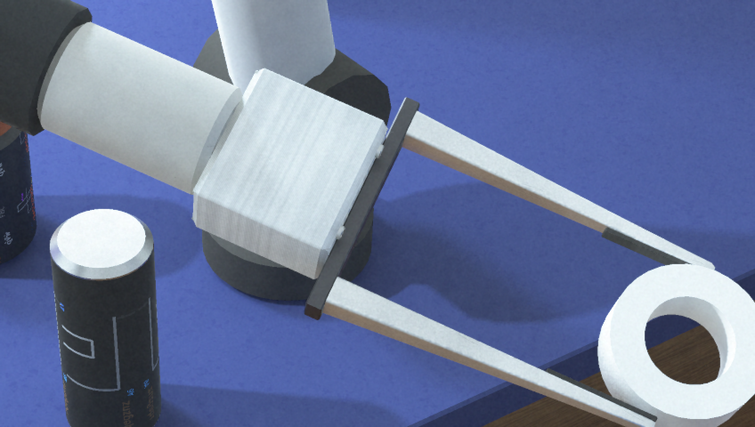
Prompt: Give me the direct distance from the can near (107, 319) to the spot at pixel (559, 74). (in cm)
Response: ~46.0 centimetres

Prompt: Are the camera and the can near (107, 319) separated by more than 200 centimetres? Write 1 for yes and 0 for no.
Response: 0

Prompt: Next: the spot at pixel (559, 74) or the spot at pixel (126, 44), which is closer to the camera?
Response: the spot at pixel (126, 44)

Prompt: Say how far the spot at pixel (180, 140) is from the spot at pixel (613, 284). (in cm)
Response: ~55.1 centimetres

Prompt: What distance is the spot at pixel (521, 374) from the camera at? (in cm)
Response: ~62.8 centimetres

